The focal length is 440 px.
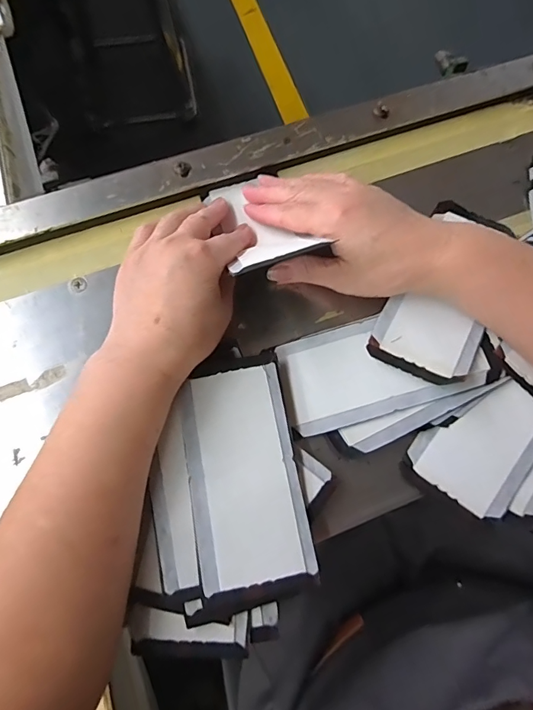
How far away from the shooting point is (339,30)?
1825 mm

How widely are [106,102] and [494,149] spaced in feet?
4.70

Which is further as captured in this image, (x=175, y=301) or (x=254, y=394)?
(x=254, y=394)

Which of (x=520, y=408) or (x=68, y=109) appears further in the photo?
(x=68, y=109)

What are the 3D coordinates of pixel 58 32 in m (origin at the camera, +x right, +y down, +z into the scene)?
(-0.593, -0.918, 1.239)

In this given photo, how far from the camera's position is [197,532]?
0.27m

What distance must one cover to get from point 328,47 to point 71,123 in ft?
3.76

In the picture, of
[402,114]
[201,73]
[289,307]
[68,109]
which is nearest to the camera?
[289,307]

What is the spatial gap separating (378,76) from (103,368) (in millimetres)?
2006

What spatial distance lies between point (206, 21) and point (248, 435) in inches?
74.51

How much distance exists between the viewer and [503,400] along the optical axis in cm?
31.1

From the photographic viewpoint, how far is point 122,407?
0.24m

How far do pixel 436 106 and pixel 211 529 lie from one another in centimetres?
40.3

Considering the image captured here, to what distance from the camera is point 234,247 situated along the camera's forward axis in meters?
0.31

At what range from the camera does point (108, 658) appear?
9.49 inches

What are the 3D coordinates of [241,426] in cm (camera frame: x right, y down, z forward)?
(-1.6, 4.7, 28.7)

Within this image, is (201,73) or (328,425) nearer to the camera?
(328,425)

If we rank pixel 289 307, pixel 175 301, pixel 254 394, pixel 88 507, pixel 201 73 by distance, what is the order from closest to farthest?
1. pixel 88 507
2. pixel 175 301
3. pixel 254 394
4. pixel 289 307
5. pixel 201 73

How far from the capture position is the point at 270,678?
0.40m

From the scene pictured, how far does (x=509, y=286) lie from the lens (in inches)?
10.93

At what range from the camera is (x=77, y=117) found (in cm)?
142.8

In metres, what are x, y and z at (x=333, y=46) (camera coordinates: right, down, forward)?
(0.287, -1.316, 1.856)

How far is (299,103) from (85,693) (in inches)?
67.81
